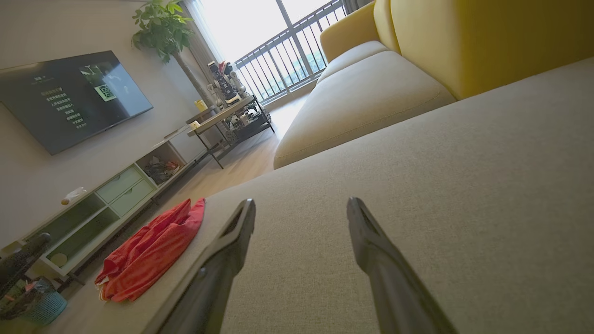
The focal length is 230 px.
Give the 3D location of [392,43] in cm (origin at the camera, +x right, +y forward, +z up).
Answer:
(62.6, 150.1, 94.9)

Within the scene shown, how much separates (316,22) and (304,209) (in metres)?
4.04

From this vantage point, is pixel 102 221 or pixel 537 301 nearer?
pixel 537 301

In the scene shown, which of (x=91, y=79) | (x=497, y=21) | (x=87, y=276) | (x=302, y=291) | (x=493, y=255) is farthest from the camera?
(x=91, y=79)

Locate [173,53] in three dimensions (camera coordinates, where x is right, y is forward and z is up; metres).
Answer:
(-1.777, 3.202, 1.896)

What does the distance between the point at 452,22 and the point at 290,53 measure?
3815 mm

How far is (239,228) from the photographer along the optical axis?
8.8 centimetres

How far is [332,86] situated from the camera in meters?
1.18

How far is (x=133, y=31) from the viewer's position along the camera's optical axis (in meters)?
2.97

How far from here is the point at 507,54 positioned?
45.6 centimetres

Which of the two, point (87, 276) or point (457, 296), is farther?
point (87, 276)

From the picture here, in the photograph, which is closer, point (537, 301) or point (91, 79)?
point (537, 301)

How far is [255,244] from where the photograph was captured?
0.33m

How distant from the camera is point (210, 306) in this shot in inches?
2.55

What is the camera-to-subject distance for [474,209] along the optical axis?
209 mm

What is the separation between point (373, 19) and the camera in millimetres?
2330

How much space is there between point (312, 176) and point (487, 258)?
0.903ft

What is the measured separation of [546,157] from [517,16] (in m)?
0.41

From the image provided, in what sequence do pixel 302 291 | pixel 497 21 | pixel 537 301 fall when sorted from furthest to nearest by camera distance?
1. pixel 497 21
2. pixel 302 291
3. pixel 537 301

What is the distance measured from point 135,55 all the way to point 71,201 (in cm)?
218.0

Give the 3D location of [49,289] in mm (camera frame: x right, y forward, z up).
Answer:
(-1623, 1402, -677)

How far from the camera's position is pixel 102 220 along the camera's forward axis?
1993mm

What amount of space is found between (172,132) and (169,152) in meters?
0.38
